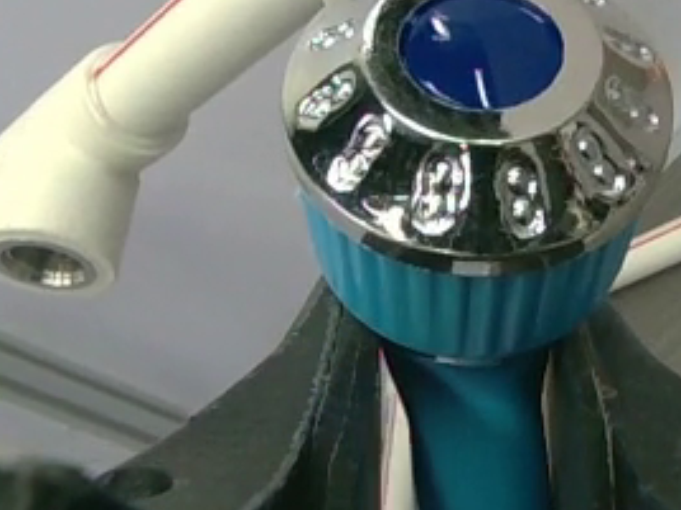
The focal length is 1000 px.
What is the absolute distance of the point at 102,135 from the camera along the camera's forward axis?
0.261 meters

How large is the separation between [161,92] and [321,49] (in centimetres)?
14.7

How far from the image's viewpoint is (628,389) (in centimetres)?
9.3

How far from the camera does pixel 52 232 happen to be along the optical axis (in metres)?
0.260

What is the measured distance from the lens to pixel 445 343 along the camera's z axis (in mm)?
107

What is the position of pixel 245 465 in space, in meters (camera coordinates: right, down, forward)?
(-0.007, 0.016, 0.079)

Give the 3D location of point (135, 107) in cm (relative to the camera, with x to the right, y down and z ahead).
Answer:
(-4.9, -3.6, 25.2)

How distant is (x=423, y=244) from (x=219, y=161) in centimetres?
56.9

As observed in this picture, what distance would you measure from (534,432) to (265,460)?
5.3 centimetres

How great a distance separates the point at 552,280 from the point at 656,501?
0.040 meters

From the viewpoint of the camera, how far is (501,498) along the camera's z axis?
12.6 cm

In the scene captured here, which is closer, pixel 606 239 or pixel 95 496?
pixel 95 496

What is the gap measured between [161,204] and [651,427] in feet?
1.985

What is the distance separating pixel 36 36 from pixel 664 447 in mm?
563

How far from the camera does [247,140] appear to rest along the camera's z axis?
0.648 metres

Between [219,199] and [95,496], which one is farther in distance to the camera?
[219,199]

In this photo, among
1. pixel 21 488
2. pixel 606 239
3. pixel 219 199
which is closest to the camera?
pixel 21 488

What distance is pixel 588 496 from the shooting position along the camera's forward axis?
84 millimetres

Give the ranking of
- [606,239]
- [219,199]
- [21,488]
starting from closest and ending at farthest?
[21,488]
[606,239]
[219,199]

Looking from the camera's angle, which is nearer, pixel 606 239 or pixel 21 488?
pixel 21 488

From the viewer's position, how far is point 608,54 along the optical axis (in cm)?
10.1

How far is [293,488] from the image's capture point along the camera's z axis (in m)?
0.072

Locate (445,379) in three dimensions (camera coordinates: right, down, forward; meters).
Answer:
(0.012, 0.014, 0.117)
